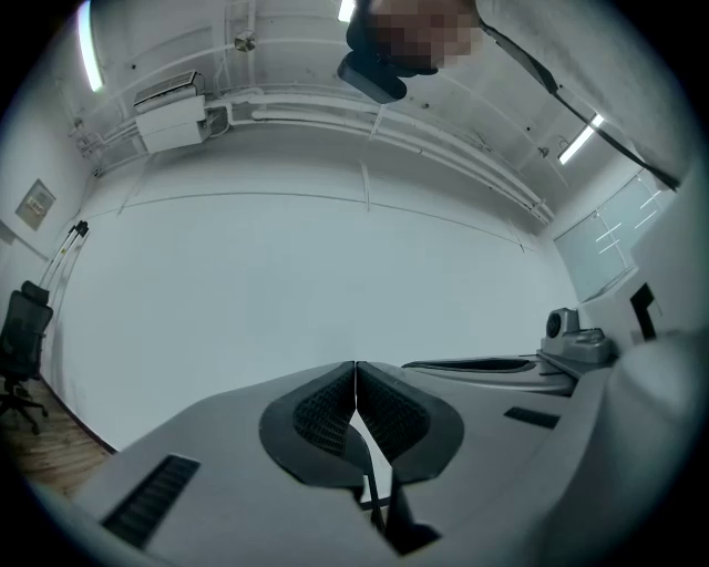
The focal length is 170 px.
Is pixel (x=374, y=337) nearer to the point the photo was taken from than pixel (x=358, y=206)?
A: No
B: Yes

B

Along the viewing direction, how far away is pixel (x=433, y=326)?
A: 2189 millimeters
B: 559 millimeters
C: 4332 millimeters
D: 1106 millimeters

D

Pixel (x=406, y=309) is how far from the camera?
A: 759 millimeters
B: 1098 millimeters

B

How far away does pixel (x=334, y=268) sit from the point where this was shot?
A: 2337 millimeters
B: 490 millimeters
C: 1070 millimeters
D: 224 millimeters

C

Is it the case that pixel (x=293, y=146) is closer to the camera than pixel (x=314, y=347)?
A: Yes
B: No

B

